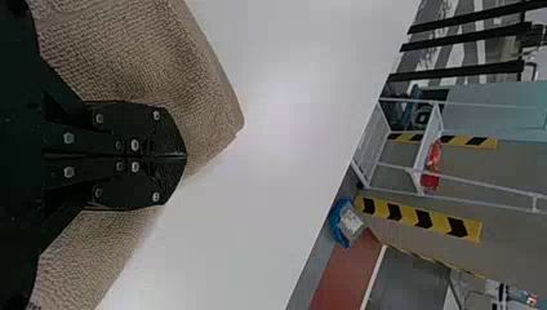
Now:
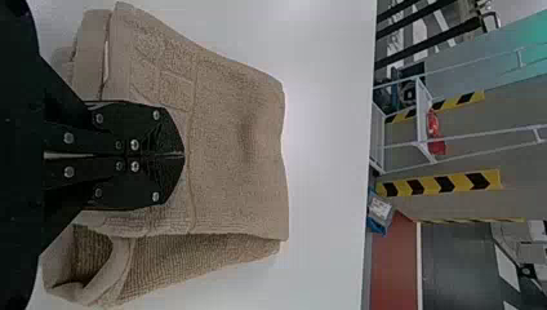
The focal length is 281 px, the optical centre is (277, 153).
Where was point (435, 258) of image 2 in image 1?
[388, 283]
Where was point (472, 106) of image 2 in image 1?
[481, 151]
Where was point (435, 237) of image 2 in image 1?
[396, 262]
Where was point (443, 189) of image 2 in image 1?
[420, 223]
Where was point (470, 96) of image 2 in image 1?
[482, 140]
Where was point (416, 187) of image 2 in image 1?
[394, 213]
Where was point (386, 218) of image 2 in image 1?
[353, 233]
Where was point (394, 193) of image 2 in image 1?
[371, 210]
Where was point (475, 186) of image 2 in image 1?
[452, 232]
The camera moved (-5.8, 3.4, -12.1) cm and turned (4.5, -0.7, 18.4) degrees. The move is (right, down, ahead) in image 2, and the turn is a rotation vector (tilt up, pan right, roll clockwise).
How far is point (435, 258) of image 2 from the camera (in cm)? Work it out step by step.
Match in image 1: (388, 283)
Lens distortion: small
Without the rotation = (388, 283) rotated by (-4.5, 0.7, -18.4) degrees = (436, 267)
Shift in y = 267 - 258 = 9 px, too small to triangulate
Depth by eye ≈ 288.6 cm
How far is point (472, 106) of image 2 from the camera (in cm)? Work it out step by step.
Match in image 1: (481, 151)
Lens distortion: small
Without the rotation = (481, 151) rotated by (-4.5, 0.7, -18.4) degrees = (477, 108)
Shift in x = 477 - 472 = 5 px, too small to triangulate
Depth by eye ≈ 196.8 cm
